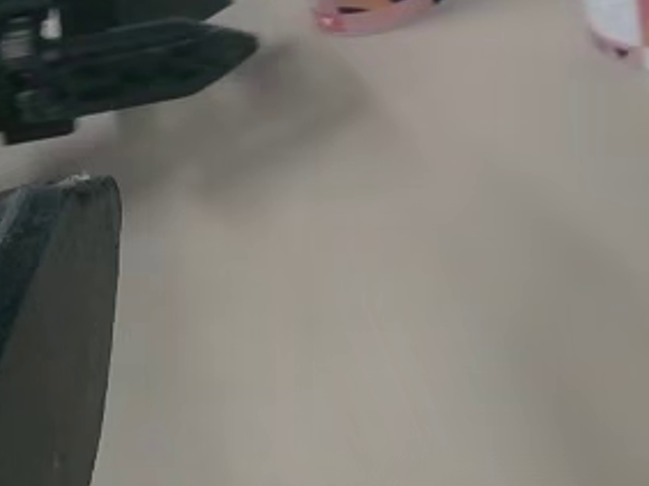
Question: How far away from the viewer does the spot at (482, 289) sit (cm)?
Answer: 24.4 centimeters

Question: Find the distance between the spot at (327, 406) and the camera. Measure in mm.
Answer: 230 millimeters

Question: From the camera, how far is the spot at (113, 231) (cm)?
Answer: 9.8 centimeters

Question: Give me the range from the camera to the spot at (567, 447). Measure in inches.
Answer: 7.9 inches

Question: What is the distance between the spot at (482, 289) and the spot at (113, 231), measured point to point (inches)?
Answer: 6.3 inches

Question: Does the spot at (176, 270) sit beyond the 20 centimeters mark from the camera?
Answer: yes

